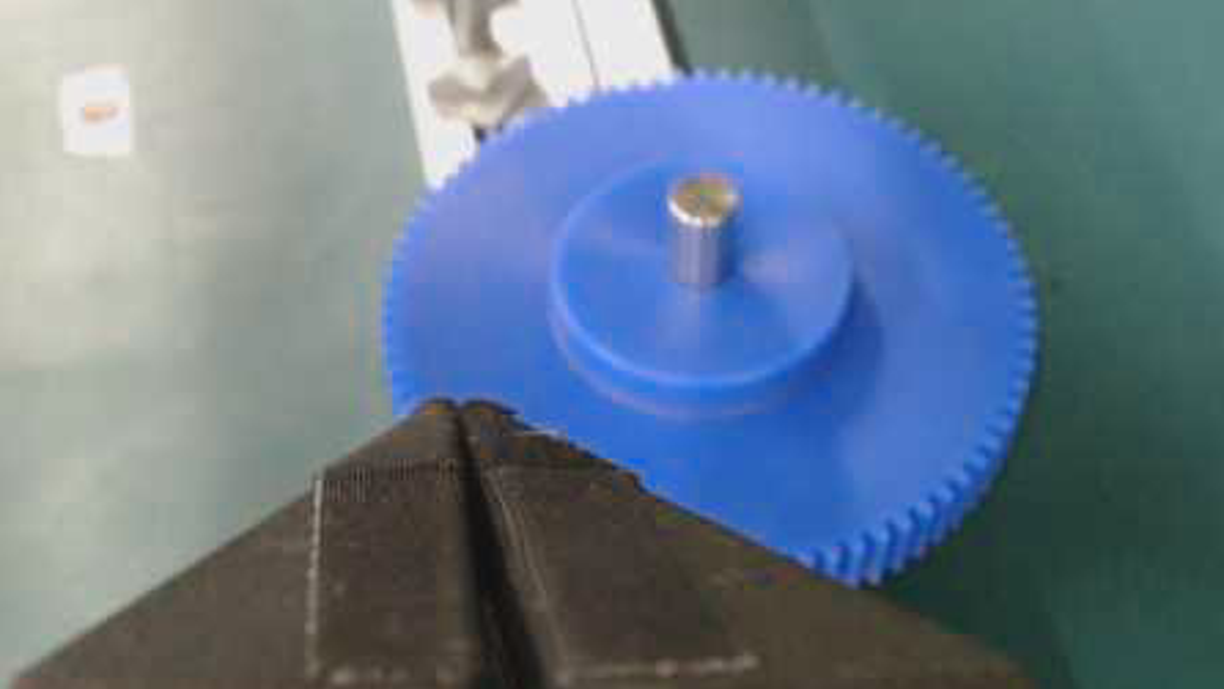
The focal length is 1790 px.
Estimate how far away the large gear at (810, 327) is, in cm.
34.2
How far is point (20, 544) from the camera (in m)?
0.389
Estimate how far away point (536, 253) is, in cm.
34.8
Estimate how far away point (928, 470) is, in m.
0.307
